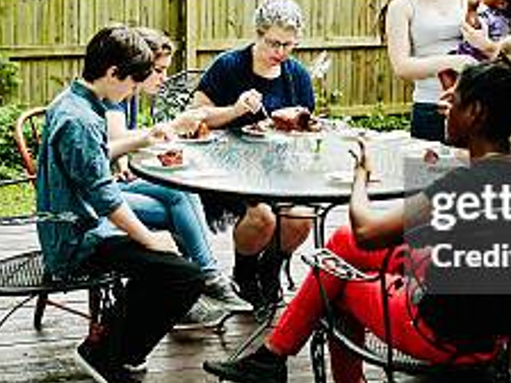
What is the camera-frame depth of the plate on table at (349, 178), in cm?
414.1
